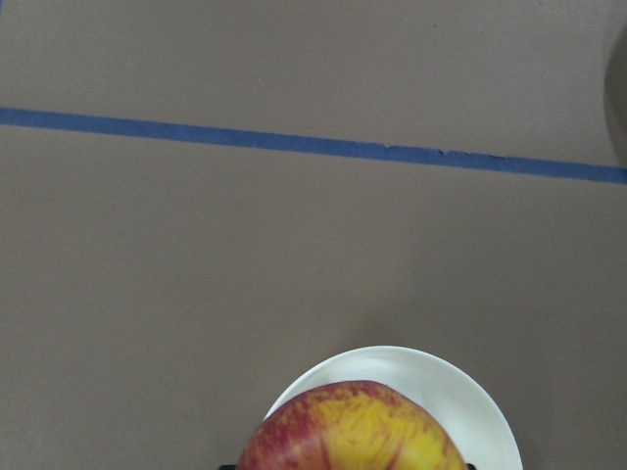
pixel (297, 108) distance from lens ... 0.26 metres
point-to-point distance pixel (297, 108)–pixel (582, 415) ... 0.23 metres
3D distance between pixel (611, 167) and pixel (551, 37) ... 0.08 metres
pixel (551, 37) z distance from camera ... 0.27 metres
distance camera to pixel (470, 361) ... 0.24 metres
